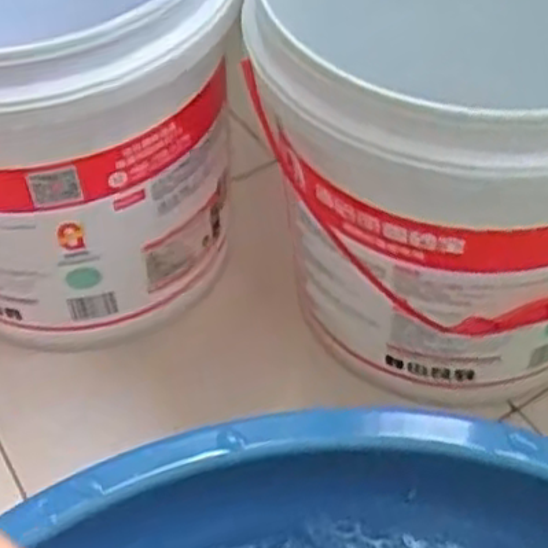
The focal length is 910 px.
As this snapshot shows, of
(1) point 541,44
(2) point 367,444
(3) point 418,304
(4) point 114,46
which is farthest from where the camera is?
(1) point 541,44

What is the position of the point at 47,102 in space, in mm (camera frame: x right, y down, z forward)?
(-119, -90, 480)

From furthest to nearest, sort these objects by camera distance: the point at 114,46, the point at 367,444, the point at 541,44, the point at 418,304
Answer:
the point at 541,44
the point at 418,304
the point at 114,46
the point at 367,444

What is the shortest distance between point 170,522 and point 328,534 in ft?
0.25

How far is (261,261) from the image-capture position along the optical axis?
664mm

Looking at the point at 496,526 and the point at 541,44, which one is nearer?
the point at 496,526

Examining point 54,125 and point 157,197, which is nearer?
point 54,125

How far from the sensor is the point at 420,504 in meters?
0.44

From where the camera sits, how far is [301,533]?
0.44 meters

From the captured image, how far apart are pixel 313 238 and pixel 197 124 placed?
0.337 ft

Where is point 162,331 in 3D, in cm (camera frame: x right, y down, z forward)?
(-8.2, 4.3, 67.8)

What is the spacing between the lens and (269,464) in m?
0.43

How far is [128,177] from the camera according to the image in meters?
0.55

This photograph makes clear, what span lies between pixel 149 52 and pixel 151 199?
11.0 centimetres

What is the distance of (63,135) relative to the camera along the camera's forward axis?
1.656 feet

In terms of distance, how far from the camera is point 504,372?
0.58 m

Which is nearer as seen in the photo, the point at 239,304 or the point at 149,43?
the point at 149,43

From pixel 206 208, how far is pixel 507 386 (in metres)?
0.23

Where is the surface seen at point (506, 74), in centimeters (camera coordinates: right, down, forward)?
(16.6, -14.3, 65.1)

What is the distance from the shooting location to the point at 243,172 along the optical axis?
0.78m

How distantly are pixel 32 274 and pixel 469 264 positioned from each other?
280 millimetres

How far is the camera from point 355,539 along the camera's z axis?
0.43 m

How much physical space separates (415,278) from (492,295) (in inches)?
1.84
